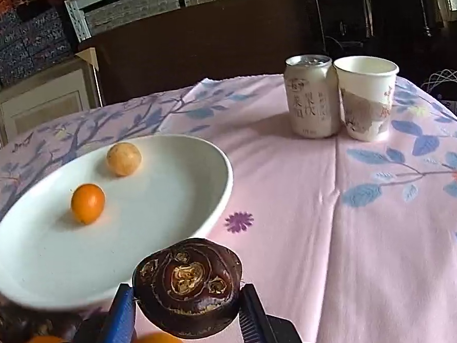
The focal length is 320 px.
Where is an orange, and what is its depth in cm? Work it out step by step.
Pixel: (87, 199)
Endpoints: (75, 215), (101, 189)
Span in the image = √((101 − 75)² + (215 − 189)²) = 37 px
Real span ≈ 3.8 cm
Depth = focal length × real span / span in the image = 320 × 3.8 / 37 = 32.9 cm
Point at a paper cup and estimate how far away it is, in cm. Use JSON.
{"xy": [366, 79], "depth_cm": 25.9}
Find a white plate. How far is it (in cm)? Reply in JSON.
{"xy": [47, 260], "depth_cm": 28.9}
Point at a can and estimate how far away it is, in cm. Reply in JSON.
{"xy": [309, 77], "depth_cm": 30.0}
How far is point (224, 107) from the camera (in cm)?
47.0
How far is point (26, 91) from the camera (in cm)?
122.8
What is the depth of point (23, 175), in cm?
50.0
